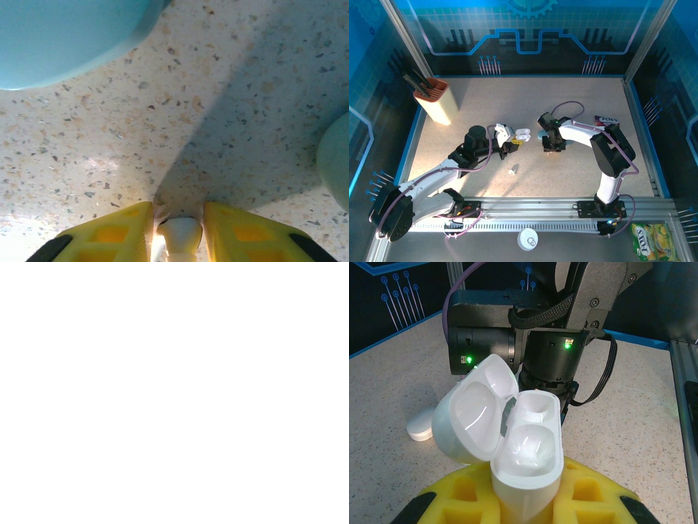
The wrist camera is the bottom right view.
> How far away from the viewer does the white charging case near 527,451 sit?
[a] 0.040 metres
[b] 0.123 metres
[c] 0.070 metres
c
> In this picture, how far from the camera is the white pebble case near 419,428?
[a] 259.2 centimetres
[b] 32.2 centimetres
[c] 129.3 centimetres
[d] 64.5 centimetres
b
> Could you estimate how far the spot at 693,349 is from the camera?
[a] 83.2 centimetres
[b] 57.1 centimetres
b
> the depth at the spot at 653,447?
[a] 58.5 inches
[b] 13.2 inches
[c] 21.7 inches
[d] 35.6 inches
b
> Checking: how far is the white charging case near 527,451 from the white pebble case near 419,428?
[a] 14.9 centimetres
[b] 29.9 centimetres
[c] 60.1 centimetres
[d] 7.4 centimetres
b
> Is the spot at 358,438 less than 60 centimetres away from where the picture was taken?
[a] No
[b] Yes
b
